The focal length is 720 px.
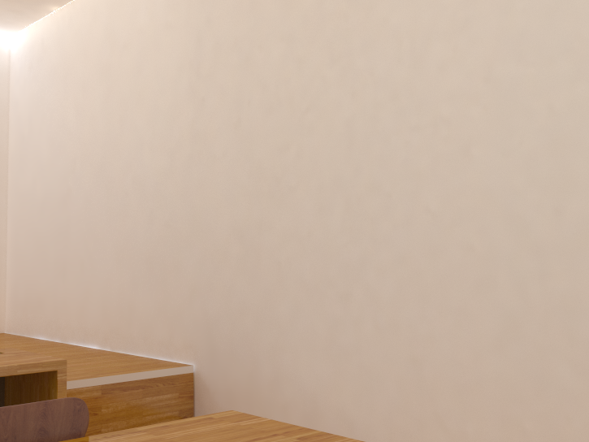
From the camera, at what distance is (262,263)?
14.7 ft

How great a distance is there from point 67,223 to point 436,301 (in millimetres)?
4261

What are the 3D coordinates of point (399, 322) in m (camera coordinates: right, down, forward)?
(0.53, 0.51, 3.63)

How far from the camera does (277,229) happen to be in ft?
14.4

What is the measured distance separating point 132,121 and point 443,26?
122 inches

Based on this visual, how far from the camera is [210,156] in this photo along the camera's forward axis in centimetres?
495

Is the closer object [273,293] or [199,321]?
[273,293]

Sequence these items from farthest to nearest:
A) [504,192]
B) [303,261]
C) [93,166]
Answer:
[93,166], [303,261], [504,192]

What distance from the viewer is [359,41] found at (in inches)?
153

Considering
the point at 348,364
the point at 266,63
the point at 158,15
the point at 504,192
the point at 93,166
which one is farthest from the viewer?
the point at 93,166

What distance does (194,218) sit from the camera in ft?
16.6

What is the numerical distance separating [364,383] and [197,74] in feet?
8.30

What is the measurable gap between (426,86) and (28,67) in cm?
534

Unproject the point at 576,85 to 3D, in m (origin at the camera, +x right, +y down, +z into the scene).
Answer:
(1.16, -0.56, 2.94)

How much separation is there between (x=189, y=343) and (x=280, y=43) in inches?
84.9

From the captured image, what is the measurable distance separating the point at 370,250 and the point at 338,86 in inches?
37.2

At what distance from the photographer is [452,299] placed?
3.38 meters

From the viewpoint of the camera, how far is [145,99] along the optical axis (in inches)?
223

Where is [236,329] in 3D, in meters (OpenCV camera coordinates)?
(-0.37, 0.70, 4.66)

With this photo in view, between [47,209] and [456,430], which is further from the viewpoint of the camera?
[47,209]

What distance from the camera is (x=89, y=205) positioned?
20.8 feet

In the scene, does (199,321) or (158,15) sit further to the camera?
(158,15)

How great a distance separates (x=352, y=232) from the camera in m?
3.89
